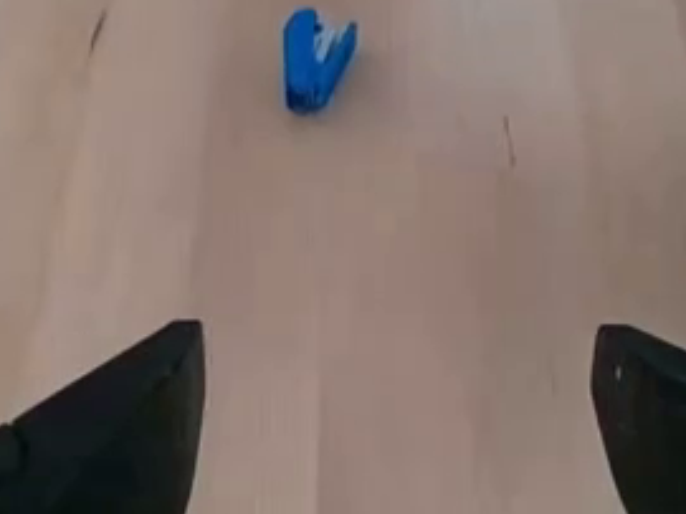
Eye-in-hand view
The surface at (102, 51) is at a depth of 33 cm.
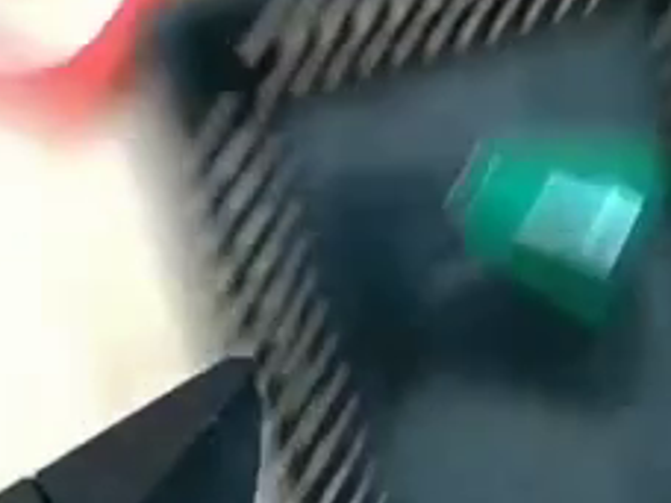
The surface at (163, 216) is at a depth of 21 cm.
